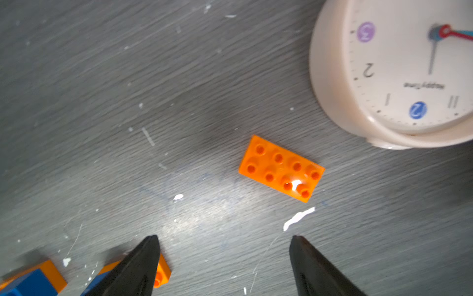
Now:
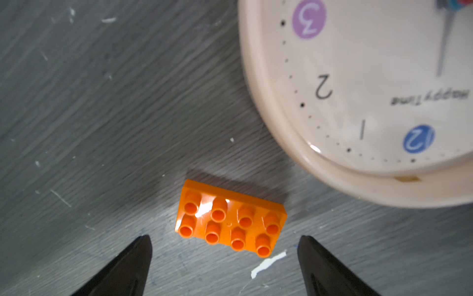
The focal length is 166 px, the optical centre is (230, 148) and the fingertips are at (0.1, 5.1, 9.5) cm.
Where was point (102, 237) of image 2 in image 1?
[170, 176]
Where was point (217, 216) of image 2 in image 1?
[278, 159]
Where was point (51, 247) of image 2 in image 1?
[121, 181]
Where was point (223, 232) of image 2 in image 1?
[276, 176]
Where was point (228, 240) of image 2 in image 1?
[279, 184]
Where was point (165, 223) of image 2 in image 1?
[226, 170]
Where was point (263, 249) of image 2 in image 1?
[305, 192]
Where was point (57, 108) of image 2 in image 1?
[173, 66]
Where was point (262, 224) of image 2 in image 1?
[306, 173]
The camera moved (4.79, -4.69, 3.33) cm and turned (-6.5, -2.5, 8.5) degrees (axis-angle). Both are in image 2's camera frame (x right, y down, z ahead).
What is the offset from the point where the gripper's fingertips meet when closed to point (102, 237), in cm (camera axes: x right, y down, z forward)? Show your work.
Same point in image 1: (170, 176)
Lens distortion: small
With the camera's turn undone = (170, 176) rotated by (6.5, 2.5, -8.5) degrees = (182, 164)
Shift in x = 182 − 102 = 80 px
Pixels from centre = 182 − 230 = -48 px
Depth = (focal length × move right − pixels from centre × move ahead) / shift = (166 × 4.79 − (-48) × 3.33) / 80 = (795.14 − (-159.84)) / 80 = 954.98 / 80 = 11.9 cm
Right of the camera ≈ -9.2 cm
Down from the camera ≈ 5.9 cm
From the fingertips = (right, down, depth) − fingertips = (-9.2, 5.9, 11.9) − (0.1, 5.1, 9.5) = (-9.3, 0.8, 2.4) cm
Would closing now pinch that exact spot? no
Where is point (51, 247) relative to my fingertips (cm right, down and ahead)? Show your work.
Same point in image 1: (121, 181)
Lens distortion: small
With the camera's turn undone = (121, 181) rotated by (6.5, 2.5, -8.5) degrees = (138, 176)
Shift in x = 138 − 51 = 87 px
Pixels from centre = 138 − 230 = -92 px
Depth = (focal length × move right − pixels from centre × move ahead) / shift = (166 × 4.79 − (-92) × 3.33) / 87 = (795.14 − (-306.36)) / 87 = 1101.5 / 87 = 12.7 cm
Right of the camera ≈ -13.7 cm
Down from the camera ≈ 7.1 cm
From the fingertips = (right, down, depth) − fingertips = (-13.7, 7.1, 12.7) − (0.1, 5.1, 9.5) = (-13.8, 2.0, 3.2) cm
Would closing now pinch that exact spot? no
